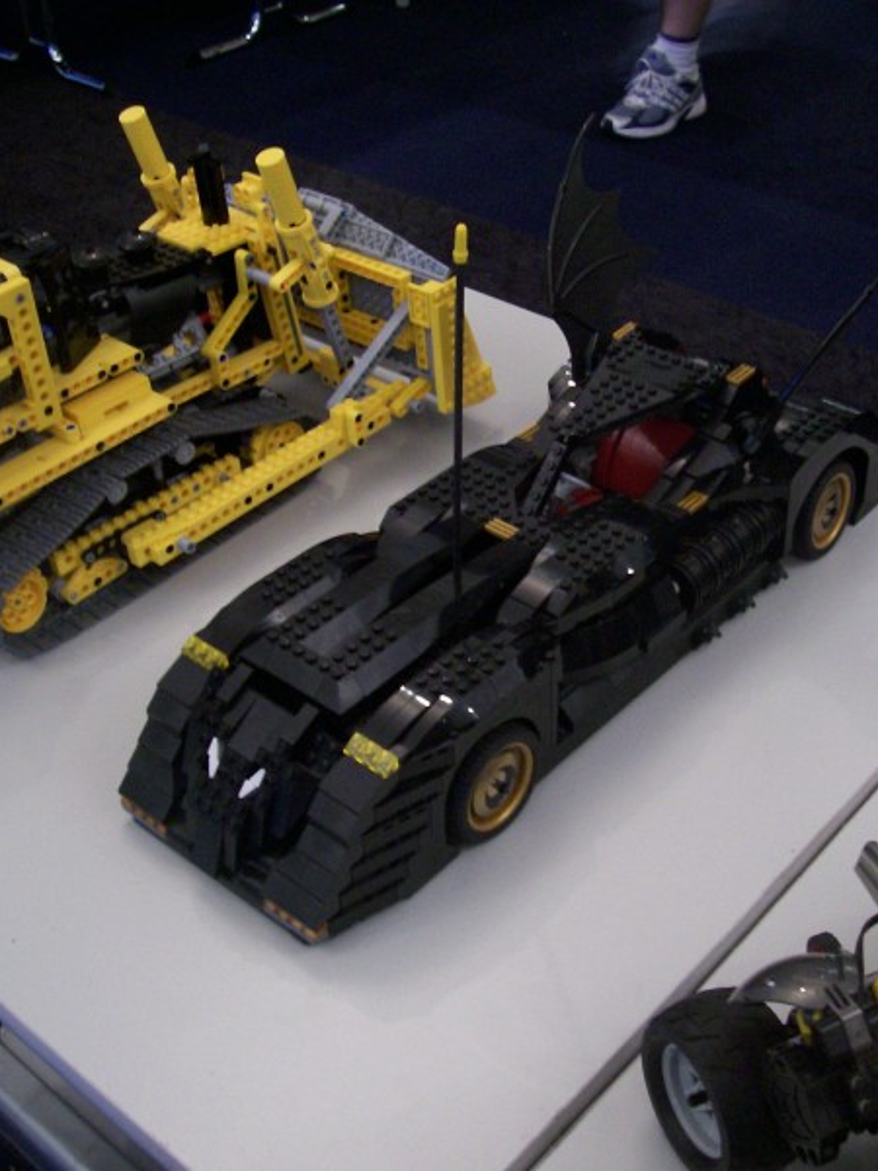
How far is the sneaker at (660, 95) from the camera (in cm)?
331.4
